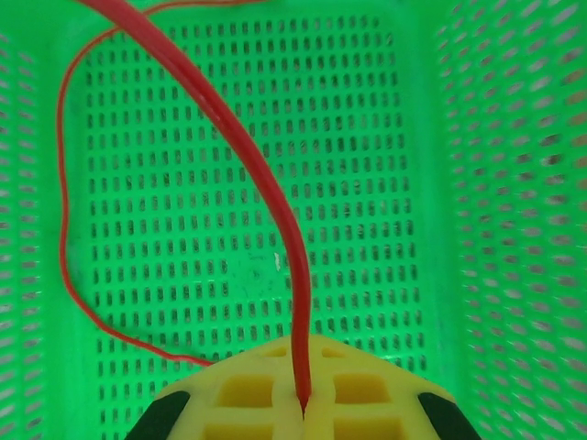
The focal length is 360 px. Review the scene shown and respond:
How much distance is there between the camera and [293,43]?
0.198 metres

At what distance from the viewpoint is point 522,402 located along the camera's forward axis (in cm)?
14.5

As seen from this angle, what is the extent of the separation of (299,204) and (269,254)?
30mm

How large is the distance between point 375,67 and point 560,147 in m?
0.105

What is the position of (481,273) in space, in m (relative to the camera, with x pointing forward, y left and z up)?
(0.163, -0.084, -0.024)

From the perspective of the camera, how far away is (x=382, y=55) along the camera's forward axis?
0.647ft

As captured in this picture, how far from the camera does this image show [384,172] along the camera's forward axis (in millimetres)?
191

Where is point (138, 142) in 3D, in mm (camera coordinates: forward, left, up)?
(190, 84, 41)

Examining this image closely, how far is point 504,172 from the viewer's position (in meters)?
0.147

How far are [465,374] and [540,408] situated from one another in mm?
40

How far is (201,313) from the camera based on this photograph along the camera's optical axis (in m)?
0.185

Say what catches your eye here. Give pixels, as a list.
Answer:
- thin red cable (275, 197)

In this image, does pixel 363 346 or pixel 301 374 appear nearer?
pixel 301 374

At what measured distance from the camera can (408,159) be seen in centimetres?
19.2

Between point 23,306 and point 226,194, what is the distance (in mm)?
104

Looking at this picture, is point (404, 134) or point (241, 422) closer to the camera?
point (241, 422)

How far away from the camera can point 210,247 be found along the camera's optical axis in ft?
0.615
